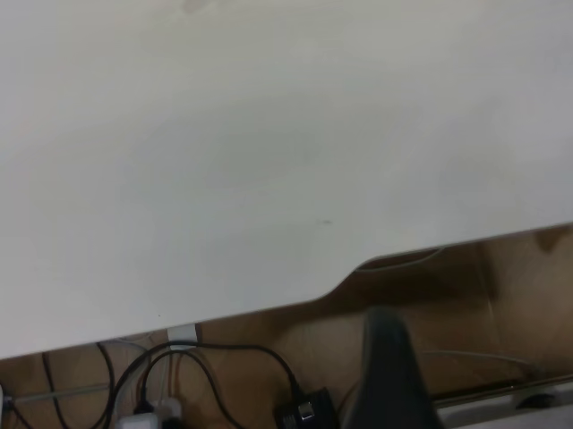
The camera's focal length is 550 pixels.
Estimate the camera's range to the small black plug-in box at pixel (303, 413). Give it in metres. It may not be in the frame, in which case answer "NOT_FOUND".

Around 1.25 m.

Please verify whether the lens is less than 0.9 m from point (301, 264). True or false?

True.

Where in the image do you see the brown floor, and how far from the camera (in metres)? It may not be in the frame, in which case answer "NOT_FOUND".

(502, 295), 1.28 m

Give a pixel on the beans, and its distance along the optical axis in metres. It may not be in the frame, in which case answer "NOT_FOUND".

NOT_FOUND

